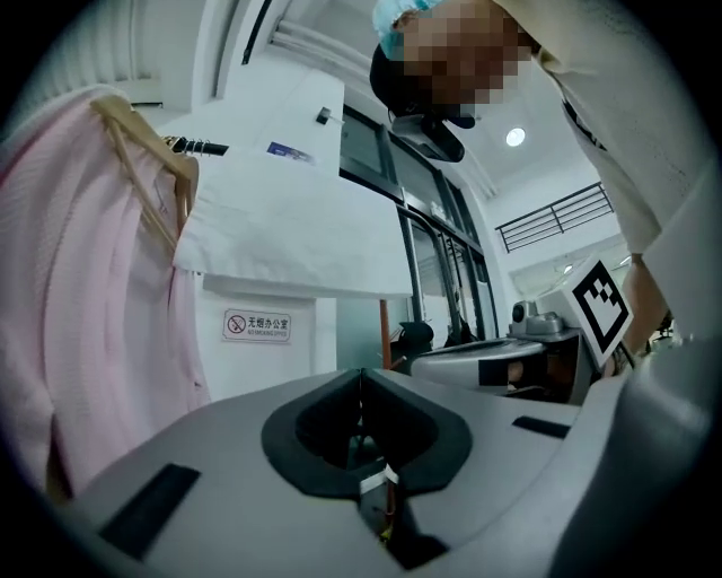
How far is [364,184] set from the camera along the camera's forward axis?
5.041 ft

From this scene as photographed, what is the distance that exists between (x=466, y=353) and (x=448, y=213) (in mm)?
3672

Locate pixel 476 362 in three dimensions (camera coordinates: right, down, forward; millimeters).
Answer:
(79, 51, 96)

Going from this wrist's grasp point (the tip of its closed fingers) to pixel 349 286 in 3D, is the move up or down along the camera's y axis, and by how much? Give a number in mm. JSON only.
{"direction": "up", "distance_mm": 54}

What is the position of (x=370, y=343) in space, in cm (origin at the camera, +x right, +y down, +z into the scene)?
(8.7, 42.3, 122.4)

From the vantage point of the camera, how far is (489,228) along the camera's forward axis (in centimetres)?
342.1

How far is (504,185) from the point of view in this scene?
3675 mm

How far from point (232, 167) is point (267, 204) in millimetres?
113

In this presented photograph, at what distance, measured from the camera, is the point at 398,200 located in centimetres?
174.3

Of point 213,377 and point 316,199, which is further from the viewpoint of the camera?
point 213,377

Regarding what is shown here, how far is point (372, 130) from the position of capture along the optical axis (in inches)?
95.77

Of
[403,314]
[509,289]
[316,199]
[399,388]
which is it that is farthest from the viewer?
[509,289]

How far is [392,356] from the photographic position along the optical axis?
1.065 meters

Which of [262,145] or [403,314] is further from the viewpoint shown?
[403,314]

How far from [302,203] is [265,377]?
0.590 metres

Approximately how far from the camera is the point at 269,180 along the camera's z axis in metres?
0.265

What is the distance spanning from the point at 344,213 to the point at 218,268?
244mm

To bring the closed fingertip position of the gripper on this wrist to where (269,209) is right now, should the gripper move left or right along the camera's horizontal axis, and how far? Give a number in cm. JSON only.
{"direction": "left", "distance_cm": 15.7}

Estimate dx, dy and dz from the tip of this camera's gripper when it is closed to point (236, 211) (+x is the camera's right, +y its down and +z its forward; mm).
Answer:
(-199, -170, 111)

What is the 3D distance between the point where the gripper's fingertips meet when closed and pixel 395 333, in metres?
1.084

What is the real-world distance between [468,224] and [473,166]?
1526 millimetres

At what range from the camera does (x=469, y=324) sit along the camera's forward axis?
2.119 m

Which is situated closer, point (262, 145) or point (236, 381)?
point (236, 381)

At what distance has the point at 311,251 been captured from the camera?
272 mm

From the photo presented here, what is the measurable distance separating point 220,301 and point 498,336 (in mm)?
4086

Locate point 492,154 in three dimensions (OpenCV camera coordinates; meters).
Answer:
(3.397, -3.376, 3.017)

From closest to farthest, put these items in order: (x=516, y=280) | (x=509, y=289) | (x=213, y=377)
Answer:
(x=213, y=377), (x=509, y=289), (x=516, y=280)
